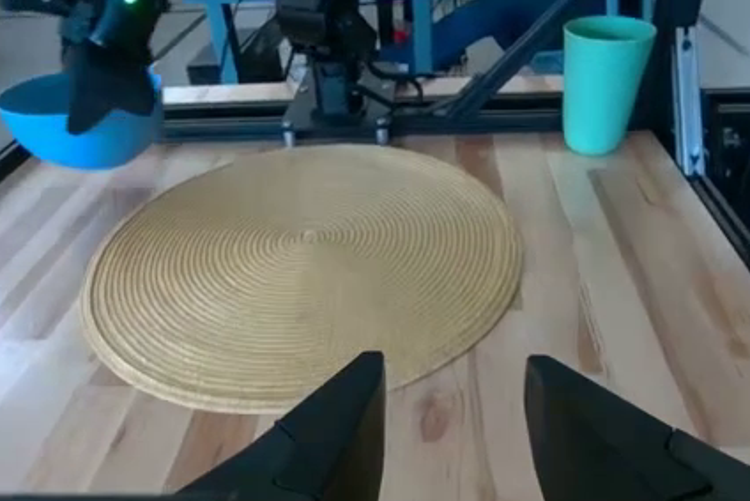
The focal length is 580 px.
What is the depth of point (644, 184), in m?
0.566
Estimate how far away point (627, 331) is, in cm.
40.9
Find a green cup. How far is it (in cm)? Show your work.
Pixel: (607, 39)
Edges: (607, 153), (610, 17)
Apparent size = sqrt((610 - 607)^2 + (153 - 17)^2) = 136 px
Physical size: about 13.6 cm
Depth = focal length * physical size / apparent size = 580 * 13.6 / 136 = 58.0 cm
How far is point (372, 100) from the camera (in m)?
0.678
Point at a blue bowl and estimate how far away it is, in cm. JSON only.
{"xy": [108, 144], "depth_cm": 54.1}
